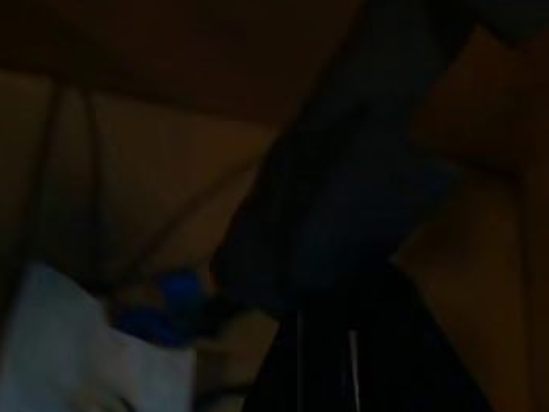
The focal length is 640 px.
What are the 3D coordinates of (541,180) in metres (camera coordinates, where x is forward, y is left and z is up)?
(0.361, -0.153, 0.015)

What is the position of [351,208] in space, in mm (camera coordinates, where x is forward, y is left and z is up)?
(99, -12, 0)

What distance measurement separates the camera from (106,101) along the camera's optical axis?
33.8 cm

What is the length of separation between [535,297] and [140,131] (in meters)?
0.232

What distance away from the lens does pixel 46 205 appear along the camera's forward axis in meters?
0.311

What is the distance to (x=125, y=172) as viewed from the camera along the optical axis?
327mm

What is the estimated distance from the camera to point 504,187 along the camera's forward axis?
380mm

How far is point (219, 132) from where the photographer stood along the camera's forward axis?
1.143ft

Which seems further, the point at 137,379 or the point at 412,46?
the point at 137,379

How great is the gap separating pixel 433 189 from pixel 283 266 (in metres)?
0.027

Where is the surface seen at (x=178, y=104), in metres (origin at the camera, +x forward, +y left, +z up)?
(0.346, 0.051, 0.055)

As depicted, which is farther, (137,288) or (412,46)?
(137,288)

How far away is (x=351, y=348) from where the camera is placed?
88 millimetres

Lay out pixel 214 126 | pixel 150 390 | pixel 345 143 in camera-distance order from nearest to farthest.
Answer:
pixel 345 143 < pixel 150 390 < pixel 214 126

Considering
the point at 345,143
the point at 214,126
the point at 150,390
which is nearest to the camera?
the point at 345,143

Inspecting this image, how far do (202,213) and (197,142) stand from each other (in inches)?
1.58

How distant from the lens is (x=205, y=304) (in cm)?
31.1

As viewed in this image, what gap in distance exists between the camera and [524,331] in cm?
34.9

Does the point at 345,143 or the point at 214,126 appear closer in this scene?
the point at 345,143

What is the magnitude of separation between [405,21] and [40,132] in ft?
0.855

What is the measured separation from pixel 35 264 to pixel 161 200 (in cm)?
6.8

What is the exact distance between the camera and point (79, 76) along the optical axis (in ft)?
1.079
